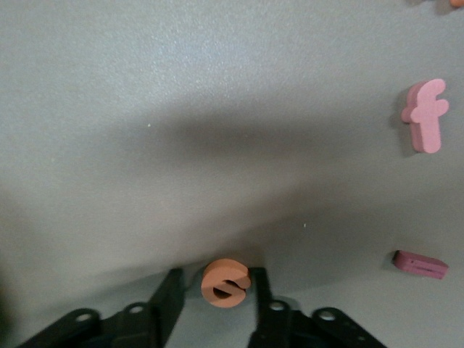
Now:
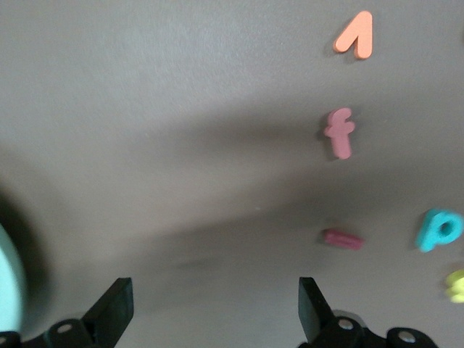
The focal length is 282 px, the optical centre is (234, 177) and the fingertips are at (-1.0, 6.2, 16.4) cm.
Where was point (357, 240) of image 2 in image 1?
[441, 266]
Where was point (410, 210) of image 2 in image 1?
out of view
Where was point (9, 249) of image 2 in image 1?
out of view
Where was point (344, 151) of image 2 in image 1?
[431, 143]
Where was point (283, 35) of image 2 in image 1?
out of view
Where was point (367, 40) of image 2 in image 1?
out of view
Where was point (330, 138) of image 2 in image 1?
[411, 124]
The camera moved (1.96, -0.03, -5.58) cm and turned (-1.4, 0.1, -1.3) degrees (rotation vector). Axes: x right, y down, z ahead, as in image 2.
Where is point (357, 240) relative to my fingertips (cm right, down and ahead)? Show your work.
In image 1: (441, 266)
Lens distortion: small
Corrected for the turn = (441, 266) rotated by (1.4, -0.1, 1.3) degrees = (437, 263)
Shift in x = 437 − 357 = 80 px
Pixels from centre = 437 − 234 = 203 px
Depth = (focal length × move right − pixels from centre × move ahead) ÷ shift = (282 × 1.96 − 203 × (-5.58)) ÷ 80 = (552.72 − (-1132.74)) ÷ 80 = 1685.46 ÷ 80 = 21.1 cm
Right of the camera ≈ 9.3 cm
Down from the camera ≈ 4.8 cm
Offset = (right, down, depth) − fingertips = (9.3, 4.8, 21.1) − (-1.0, 6.2, 16.4) = (10.3, -1.4, 4.7) cm
Is that point where the fingertips would close? no
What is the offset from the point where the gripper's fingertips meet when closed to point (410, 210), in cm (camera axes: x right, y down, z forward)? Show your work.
In image 1: out of view, so can't triangulate
Depth ≈ 20.4 cm
Right of the camera ≈ 12.9 cm
Down from the camera ≈ 2.4 cm
Offset = (right, down, depth) − fingertips = (12.9, 2.4, 20.4) − (-1.0, 6.2, 16.4) = (13.9, -3.8, 4.0) cm
Is that point where the fingertips would close? no
